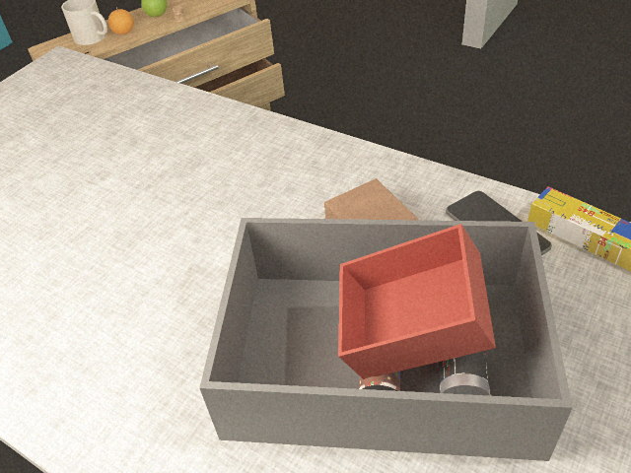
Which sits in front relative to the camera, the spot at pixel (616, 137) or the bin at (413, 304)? bin at (413, 304)
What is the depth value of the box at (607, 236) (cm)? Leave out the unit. 89.3
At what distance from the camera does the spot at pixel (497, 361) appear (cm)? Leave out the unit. 80.9
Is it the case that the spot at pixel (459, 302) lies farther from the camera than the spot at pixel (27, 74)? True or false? False.
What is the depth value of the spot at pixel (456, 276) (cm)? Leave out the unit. 77.0
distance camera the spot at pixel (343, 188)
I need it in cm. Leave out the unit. 106.0
